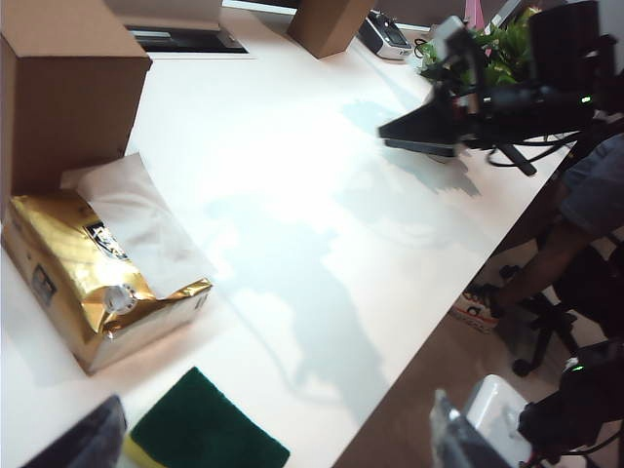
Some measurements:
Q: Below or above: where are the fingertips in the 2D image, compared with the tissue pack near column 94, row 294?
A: The fingertips appear below the tissue pack near column 94, row 294 in the 2D image.
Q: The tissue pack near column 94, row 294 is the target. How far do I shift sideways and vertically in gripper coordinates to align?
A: The sideways and vertical offset from the gripper's axis to the tissue pack near column 94, row 294 is 152 millimetres left and 110 millimetres down.
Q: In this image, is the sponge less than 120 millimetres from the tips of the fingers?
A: no
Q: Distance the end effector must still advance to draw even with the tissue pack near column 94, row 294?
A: About 188 millimetres, forward only.
